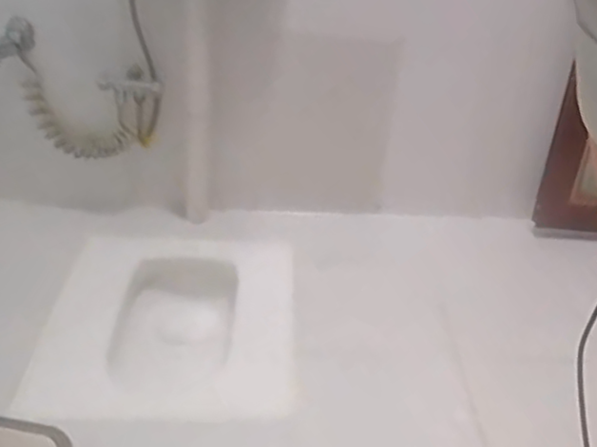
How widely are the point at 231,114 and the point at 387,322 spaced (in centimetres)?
55.6

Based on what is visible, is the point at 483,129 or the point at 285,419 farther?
the point at 483,129

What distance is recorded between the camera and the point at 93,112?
4.971 feet

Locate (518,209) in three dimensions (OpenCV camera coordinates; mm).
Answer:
(558, -35, 1705)

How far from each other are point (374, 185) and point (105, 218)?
1.949 ft

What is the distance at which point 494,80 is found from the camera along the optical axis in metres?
1.629

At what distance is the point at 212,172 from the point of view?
60.33 inches

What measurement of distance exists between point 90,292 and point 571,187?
104.7 centimetres

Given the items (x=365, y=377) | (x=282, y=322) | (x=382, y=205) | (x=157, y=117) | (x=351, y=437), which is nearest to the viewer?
(x=351, y=437)

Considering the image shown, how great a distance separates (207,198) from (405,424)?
2.309ft

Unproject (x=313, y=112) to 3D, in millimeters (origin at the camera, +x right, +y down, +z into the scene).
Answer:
(33, -247, 1535)

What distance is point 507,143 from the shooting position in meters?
1.660

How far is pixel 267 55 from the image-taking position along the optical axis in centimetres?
145.0

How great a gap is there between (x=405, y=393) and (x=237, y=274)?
0.463m

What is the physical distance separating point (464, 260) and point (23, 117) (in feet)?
3.102

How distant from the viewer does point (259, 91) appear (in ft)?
4.855

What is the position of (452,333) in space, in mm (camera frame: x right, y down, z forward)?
(291, 210, 1294)

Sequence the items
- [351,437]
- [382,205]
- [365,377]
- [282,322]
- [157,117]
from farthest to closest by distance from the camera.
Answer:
1. [382,205]
2. [157,117]
3. [282,322]
4. [365,377]
5. [351,437]

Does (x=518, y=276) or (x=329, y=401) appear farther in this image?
(x=518, y=276)

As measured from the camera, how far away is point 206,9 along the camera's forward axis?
4.713 feet

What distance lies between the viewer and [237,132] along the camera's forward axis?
1518mm

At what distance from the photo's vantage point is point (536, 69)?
163.9cm

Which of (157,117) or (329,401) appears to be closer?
(329,401)
